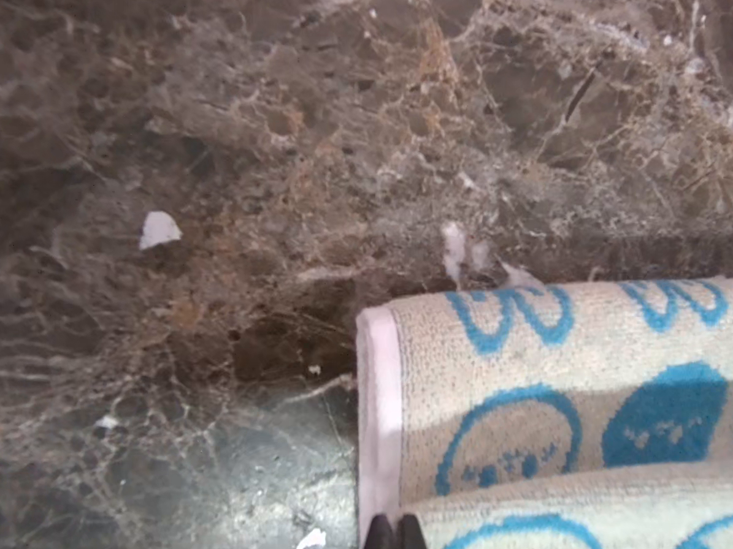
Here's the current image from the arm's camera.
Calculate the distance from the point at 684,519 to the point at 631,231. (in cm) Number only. 8.8
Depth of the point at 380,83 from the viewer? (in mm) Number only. 121
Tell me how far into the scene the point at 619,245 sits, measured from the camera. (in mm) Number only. 144
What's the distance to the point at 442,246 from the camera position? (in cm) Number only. 13.0
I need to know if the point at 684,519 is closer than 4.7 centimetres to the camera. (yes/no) no
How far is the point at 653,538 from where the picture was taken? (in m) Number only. 0.109
